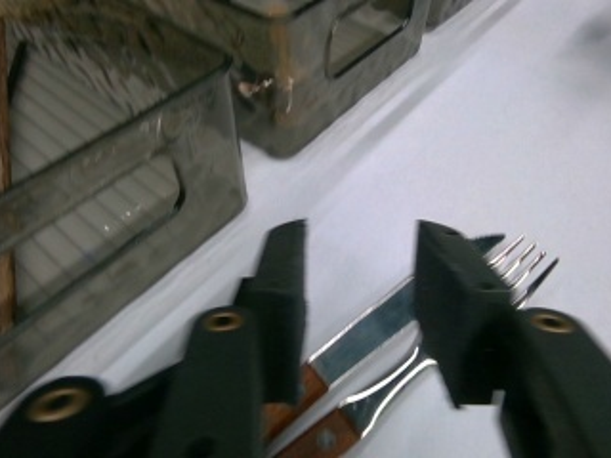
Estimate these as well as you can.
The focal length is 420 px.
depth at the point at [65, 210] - 12.2 centimeters
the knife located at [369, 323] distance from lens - 16.6 centimeters
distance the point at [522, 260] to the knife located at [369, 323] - 8.2 centimeters
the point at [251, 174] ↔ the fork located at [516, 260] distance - 13.6 centimeters
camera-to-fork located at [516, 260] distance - 18.8 centimeters
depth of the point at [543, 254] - 19.0 centimeters
